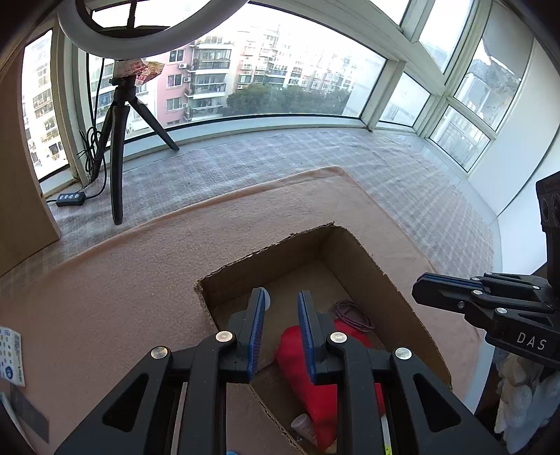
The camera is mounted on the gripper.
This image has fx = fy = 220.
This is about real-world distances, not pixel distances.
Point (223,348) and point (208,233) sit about 9.3 in from each other.
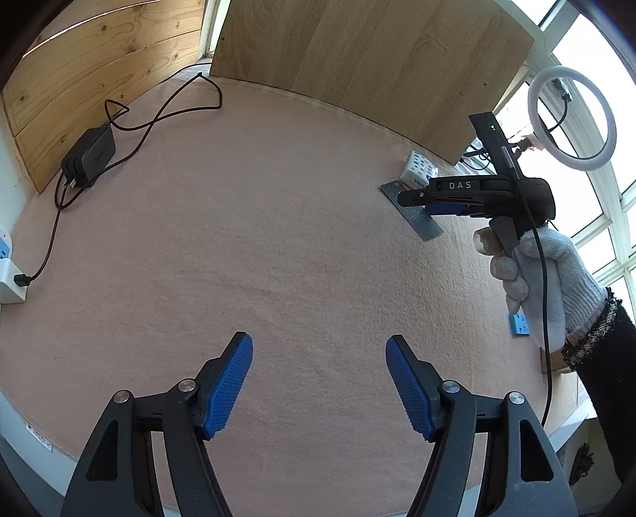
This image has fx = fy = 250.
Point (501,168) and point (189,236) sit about 12.4 in from each other.
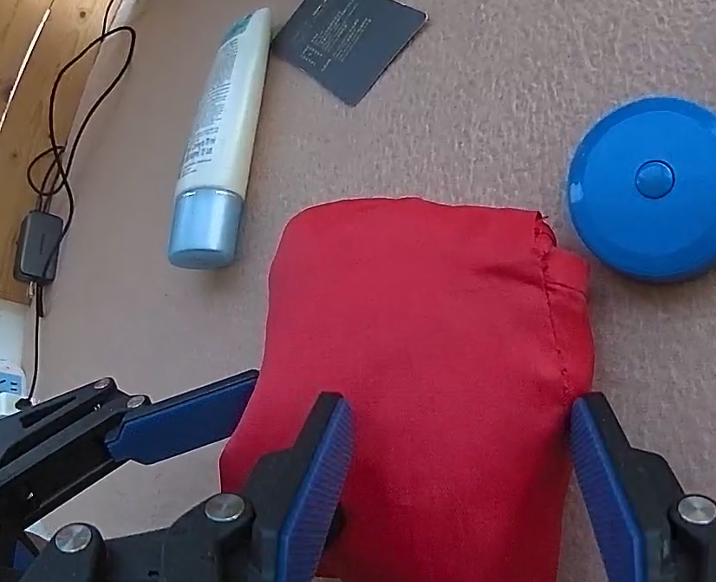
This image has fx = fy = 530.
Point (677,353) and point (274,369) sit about 4.2 in from each other.
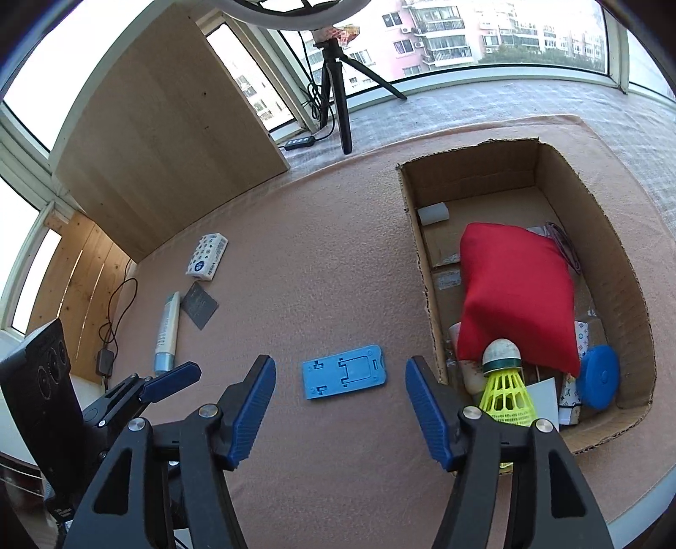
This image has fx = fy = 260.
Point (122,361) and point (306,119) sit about 25.2 in from each other.
